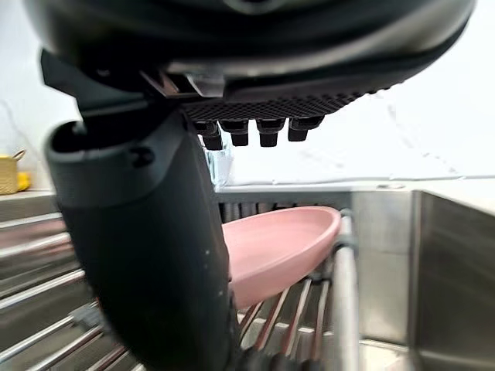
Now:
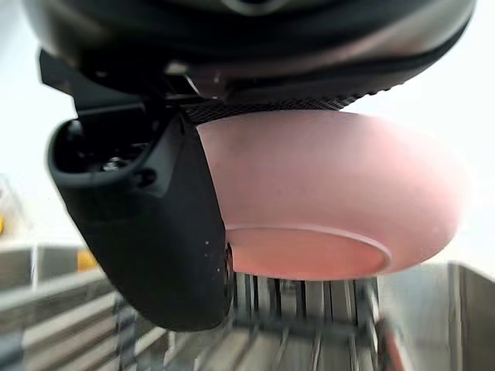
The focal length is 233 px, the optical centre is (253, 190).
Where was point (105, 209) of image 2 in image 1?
on the gripper
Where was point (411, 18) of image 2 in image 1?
on the gripper
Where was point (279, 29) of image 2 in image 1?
on the gripper
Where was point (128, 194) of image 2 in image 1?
on the gripper
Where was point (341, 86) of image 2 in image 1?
on the gripper
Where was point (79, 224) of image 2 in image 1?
on the gripper
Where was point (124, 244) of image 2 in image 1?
on the gripper
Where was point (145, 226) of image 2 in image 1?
on the gripper
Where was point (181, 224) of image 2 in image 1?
on the gripper
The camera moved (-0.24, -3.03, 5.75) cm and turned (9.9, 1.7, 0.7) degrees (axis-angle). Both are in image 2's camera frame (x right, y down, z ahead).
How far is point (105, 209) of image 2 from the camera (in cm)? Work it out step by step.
In image 1: it moves with the camera, so can't triangulate
Estimated depth ≈ 5.0 cm
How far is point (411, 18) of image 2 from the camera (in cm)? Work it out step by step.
In image 1: it moves with the camera, so can't triangulate
Estimated depth ≈ 4.1 cm
